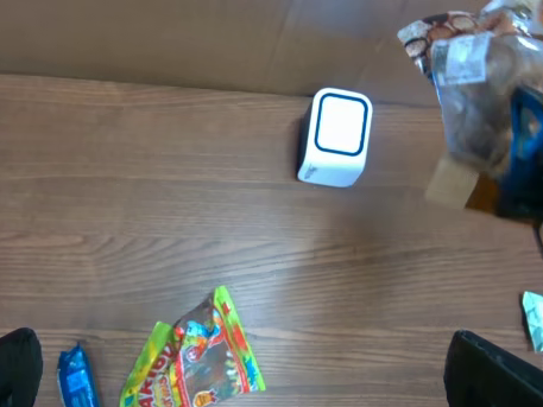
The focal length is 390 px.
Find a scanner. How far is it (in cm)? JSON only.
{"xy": [335, 138], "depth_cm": 55.0}
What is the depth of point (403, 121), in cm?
66.5
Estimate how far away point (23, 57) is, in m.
0.572
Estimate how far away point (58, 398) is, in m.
0.451
